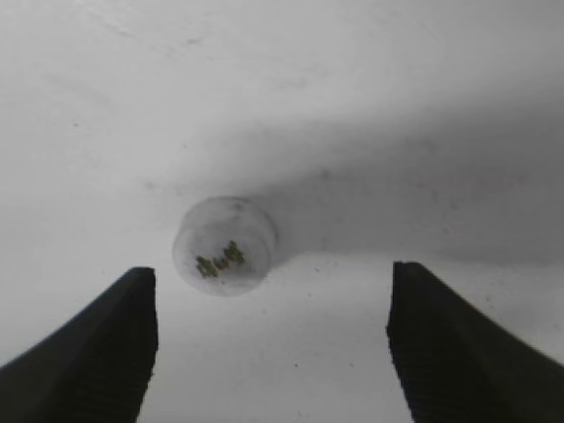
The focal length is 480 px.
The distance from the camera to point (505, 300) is 0.154 m.
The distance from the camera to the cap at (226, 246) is 0.153 m.
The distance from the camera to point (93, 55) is 0.127 m.
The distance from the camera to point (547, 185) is 0.132 m.
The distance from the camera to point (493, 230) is 0.141 m.
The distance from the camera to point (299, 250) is 0.152 m.
